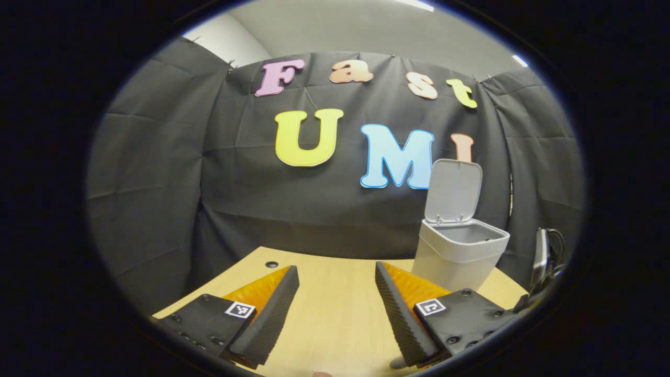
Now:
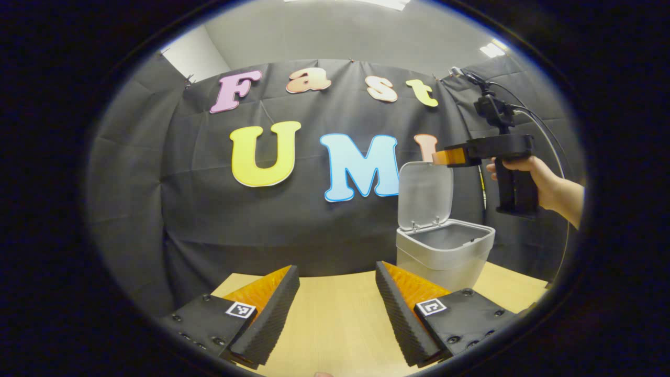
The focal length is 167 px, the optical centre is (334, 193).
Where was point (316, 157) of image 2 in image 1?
[356, 145]
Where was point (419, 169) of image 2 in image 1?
[450, 167]
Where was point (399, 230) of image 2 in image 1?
[424, 221]
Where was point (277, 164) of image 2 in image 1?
[319, 147]
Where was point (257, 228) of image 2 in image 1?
[293, 205]
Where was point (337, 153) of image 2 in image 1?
[376, 142]
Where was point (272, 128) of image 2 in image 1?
[316, 113]
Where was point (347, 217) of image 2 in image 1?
[378, 203]
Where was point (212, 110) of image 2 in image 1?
[257, 93]
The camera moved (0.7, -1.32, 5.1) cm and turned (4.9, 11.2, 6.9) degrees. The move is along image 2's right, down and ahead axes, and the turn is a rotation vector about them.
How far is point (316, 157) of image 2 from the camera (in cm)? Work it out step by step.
Match in image 1: (356, 145)
Lens distortion: too large to triangulate
Depth by eye ≈ 72.1 cm
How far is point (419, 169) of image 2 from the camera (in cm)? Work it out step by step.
Match in image 1: (450, 167)
Lens distortion: too large to triangulate
Depth by eye ≈ 45.0 cm
